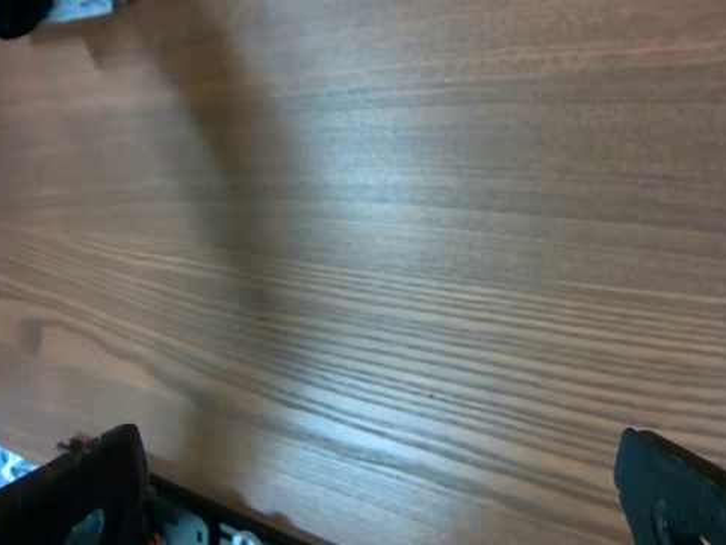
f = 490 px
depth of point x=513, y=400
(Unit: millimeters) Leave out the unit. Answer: 298
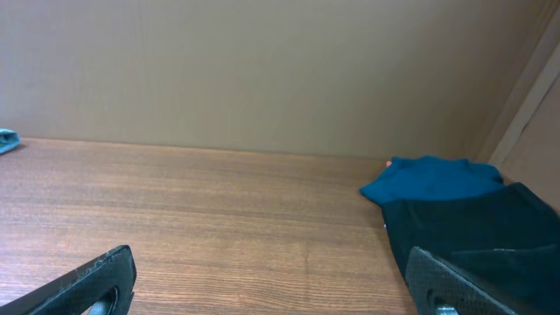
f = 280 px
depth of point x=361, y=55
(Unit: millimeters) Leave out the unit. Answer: 530
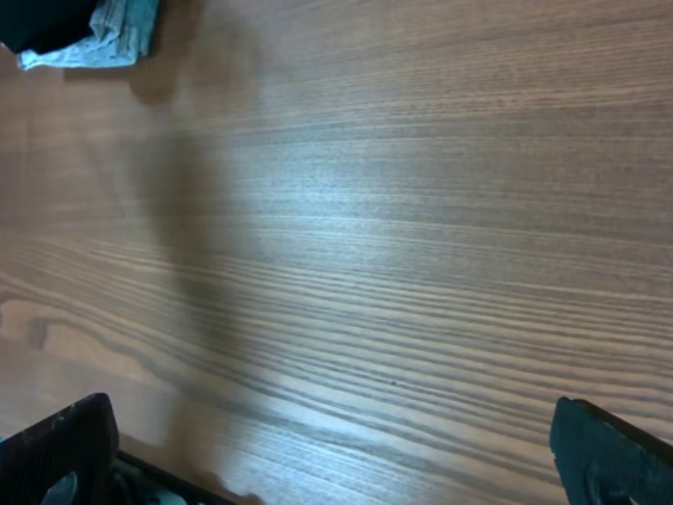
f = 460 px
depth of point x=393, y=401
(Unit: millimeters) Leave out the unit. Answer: 349
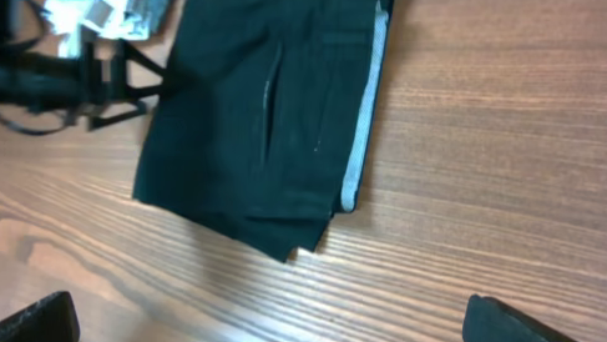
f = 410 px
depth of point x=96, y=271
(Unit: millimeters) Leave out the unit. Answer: 517
